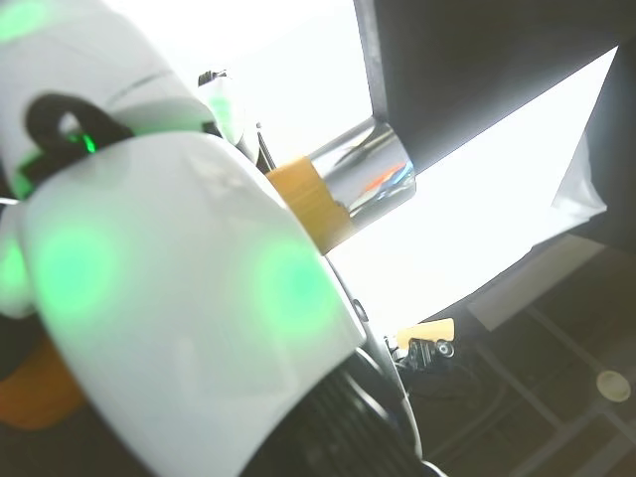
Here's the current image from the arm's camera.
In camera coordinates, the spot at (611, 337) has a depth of one hundred eighty centimetres.
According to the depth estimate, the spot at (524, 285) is one hundred ninety-four centimetres from the camera.
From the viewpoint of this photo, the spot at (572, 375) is one hundred seventy-nine centimetres away.
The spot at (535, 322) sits one hundred ninety-seven centimetres from the camera.
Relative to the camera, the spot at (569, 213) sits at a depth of sixty-two centimetres.
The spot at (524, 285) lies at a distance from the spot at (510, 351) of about forty centimetres.
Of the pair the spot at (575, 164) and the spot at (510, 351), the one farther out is the spot at (510, 351).
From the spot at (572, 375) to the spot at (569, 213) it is one hundred sixty-three centimetres.
